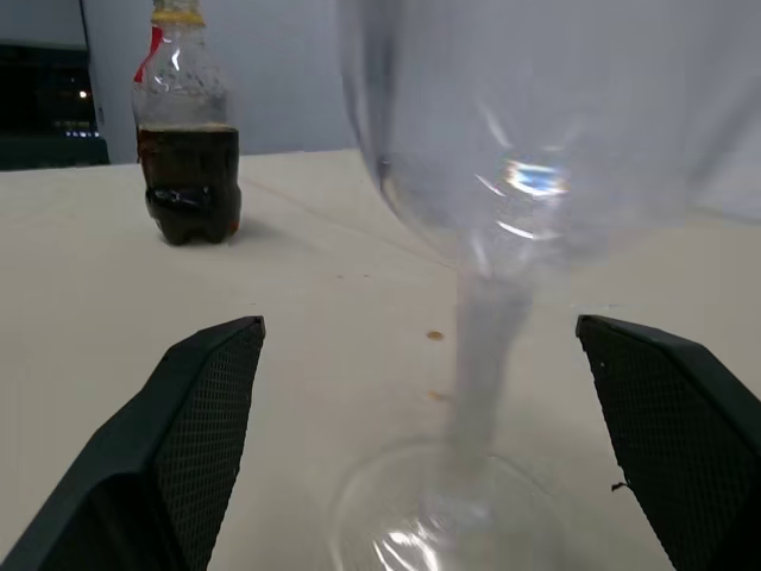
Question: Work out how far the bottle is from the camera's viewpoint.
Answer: roughly 0.300 meters

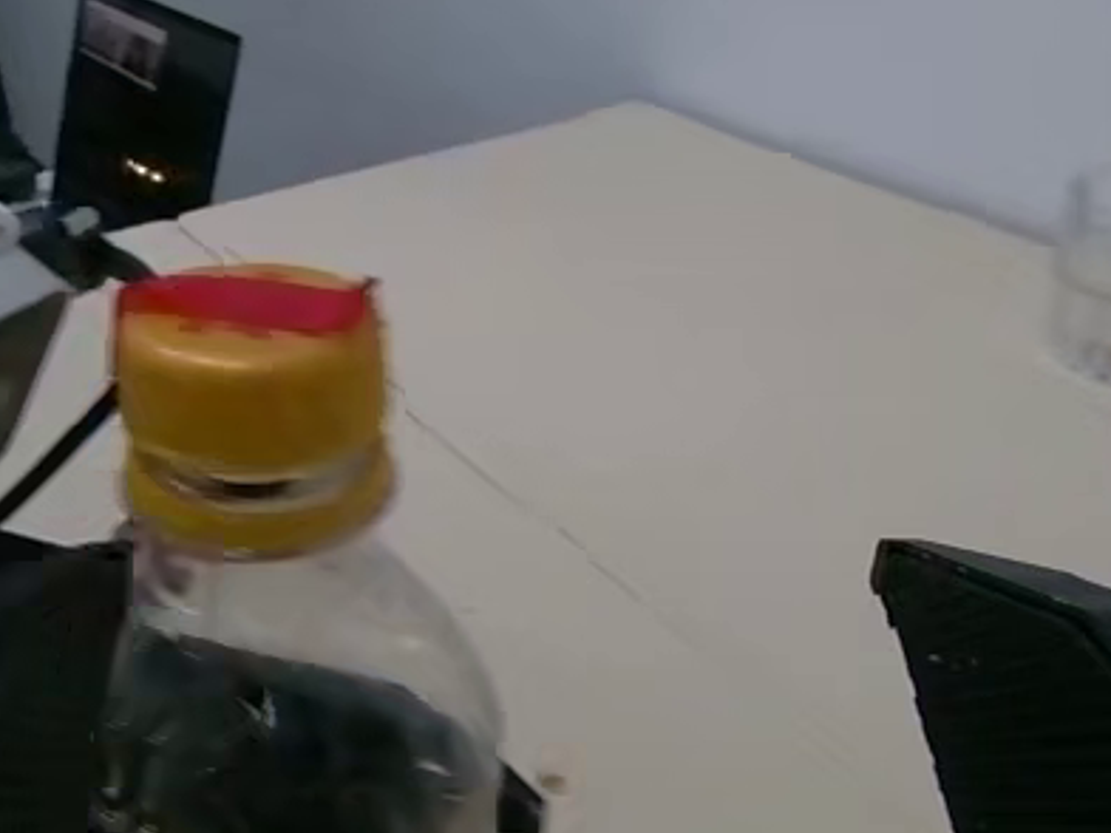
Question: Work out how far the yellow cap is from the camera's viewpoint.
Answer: roughly 0.108 meters

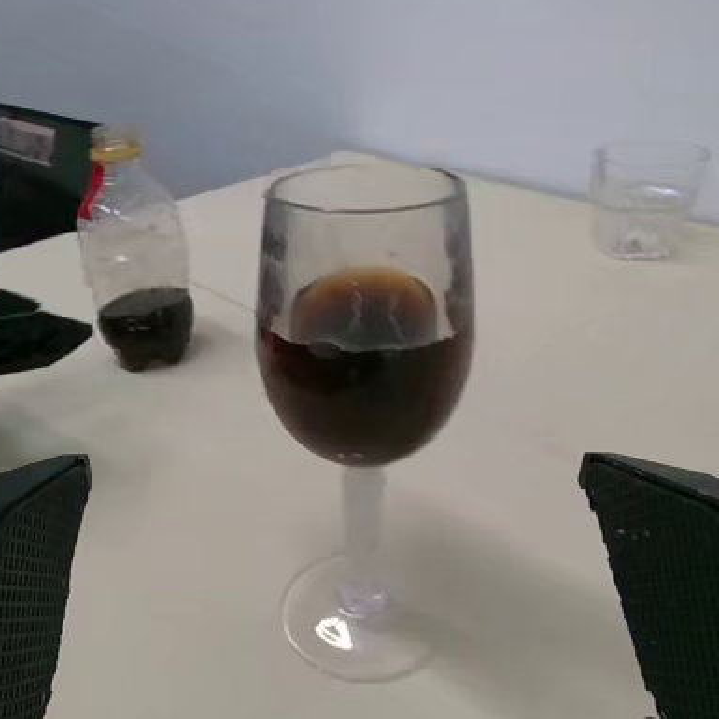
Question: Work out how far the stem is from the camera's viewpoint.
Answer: roughly 0.304 meters

